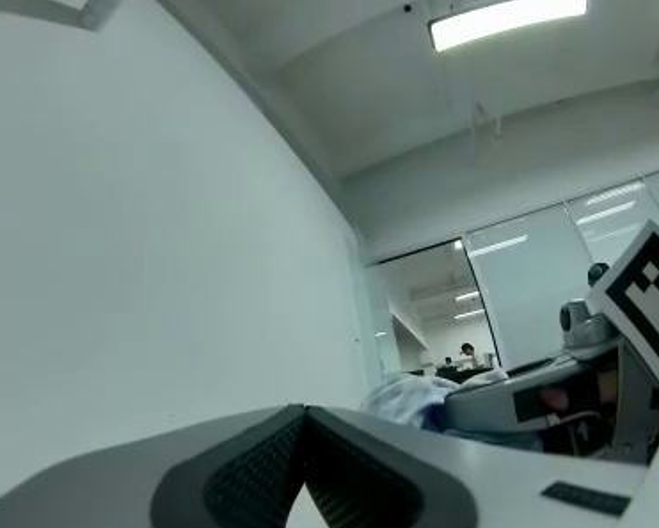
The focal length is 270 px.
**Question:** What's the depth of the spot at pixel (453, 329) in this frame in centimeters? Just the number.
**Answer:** 346.0

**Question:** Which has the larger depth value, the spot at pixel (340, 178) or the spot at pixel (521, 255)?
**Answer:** spot at pixel (340, 178)

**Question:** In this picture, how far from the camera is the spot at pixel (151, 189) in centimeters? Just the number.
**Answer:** 58.1

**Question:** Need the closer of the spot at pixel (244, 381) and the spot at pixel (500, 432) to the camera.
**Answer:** spot at pixel (500, 432)

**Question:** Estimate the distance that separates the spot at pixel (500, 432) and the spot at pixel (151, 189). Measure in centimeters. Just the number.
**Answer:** 76.9

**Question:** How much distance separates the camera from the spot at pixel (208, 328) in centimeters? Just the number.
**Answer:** 63.0

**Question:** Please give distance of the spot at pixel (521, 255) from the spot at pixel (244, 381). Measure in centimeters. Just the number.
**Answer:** 275.1

